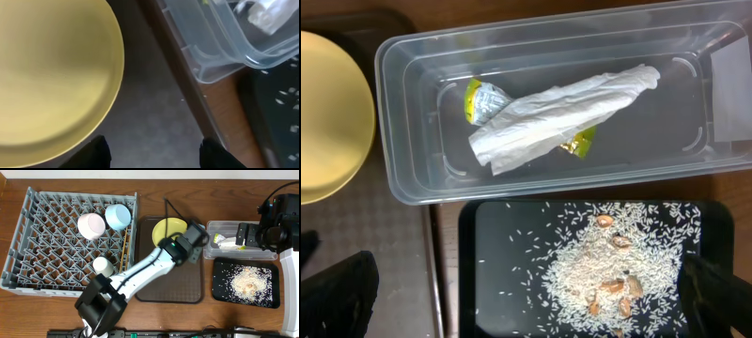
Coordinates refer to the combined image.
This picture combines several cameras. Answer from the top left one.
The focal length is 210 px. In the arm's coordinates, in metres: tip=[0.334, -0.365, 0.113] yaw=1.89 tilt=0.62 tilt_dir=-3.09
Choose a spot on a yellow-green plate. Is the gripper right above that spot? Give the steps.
Yellow-green plate: pixel (24, 60)
Going straight down, the gripper lands at: (132, 123)
Gap right in the picture ~ -0.104 m
Gap up in the picture ~ 0.059 m
Picture right, in the arm's axes = (cos(yaw), sin(yaw)) = (cos(1.89), sin(1.89)) = (-0.314, 0.949)
Picture up, in the arm's axes = (-sin(yaw), cos(yaw)) = (-0.949, -0.314)
Move = gap right * picture right + gap up * picture up = -0.104 * (-0.314, 0.949) + 0.059 * (-0.949, -0.314) = (-0.023, -0.117) m
New position = tip + move = (0.334, -0.365) + (-0.023, -0.117) = (0.311, -0.482) m
Distance to move = sqrt((-0.023)**2 + (-0.117)**2) = 0.119 m
Lined up (within 0.02 m)? 0.119 >= 0.02, so no
